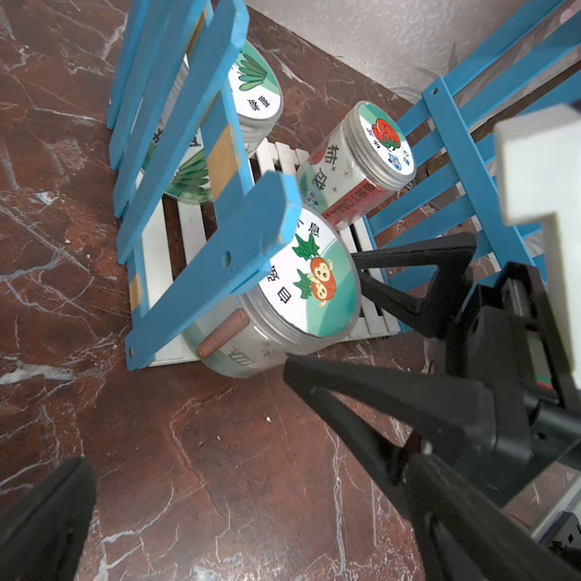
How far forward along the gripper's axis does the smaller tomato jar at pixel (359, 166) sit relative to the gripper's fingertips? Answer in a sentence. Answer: Along the gripper's pointing direction, the smaller tomato jar at pixel (359, 166) lies ahead of the fingertips by 24.3 centimeters.
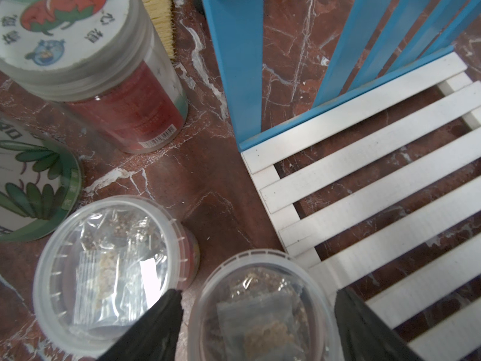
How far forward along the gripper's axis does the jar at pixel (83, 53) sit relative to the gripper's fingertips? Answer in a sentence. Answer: Along the gripper's pointing direction, the jar at pixel (83, 53) lies ahead of the fingertips by 5.7 centimeters.
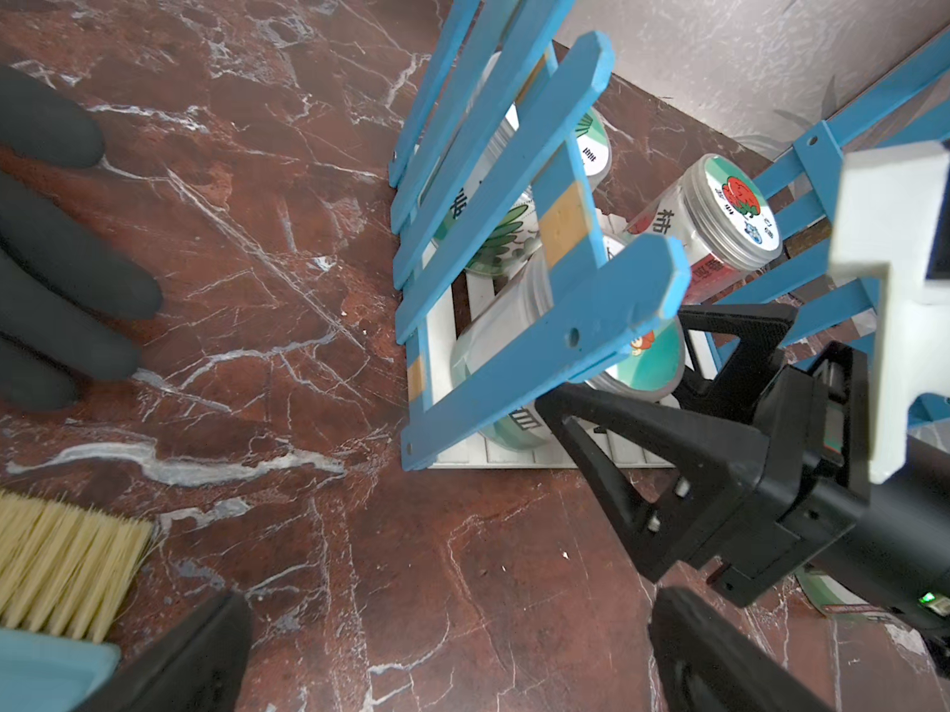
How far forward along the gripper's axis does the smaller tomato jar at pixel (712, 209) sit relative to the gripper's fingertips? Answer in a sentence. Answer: Along the gripper's pointing direction, the smaller tomato jar at pixel (712, 209) lies ahead of the fingertips by 23.0 centimeters.
